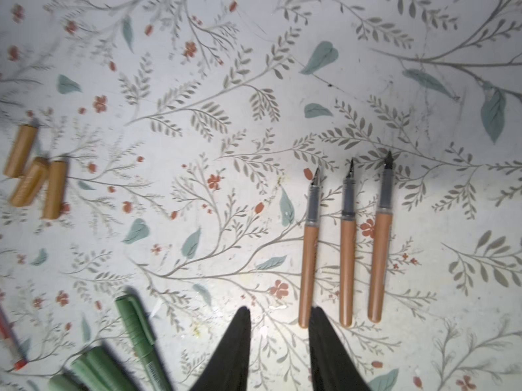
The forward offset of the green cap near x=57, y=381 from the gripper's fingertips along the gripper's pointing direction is 0.063 metres.
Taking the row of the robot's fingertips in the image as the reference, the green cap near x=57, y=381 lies below it.
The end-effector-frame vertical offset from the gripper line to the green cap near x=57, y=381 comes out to 0.185 metres down.
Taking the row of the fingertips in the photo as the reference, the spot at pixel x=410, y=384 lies below it.
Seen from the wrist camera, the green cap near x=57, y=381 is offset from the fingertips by 0.240 metres left.
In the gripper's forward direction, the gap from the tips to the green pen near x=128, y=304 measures 0.084 metres.
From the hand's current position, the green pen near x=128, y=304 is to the left.
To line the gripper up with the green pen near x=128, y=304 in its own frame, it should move 0.151 metres left and 0.097 metres down.
